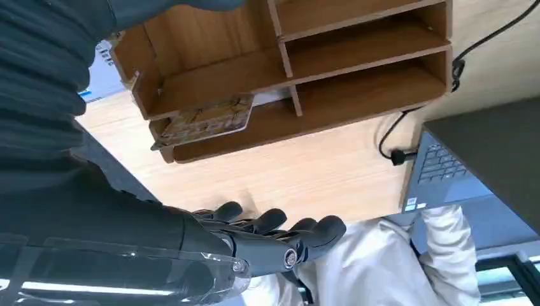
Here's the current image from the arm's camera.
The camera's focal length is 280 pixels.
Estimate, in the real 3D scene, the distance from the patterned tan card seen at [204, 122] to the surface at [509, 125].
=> 39.1 cm.
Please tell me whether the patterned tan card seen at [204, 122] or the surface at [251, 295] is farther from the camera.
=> The surface at [251, 295].
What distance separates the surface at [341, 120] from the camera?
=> 19.0 cm.
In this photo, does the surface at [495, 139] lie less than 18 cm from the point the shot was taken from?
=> Nope.
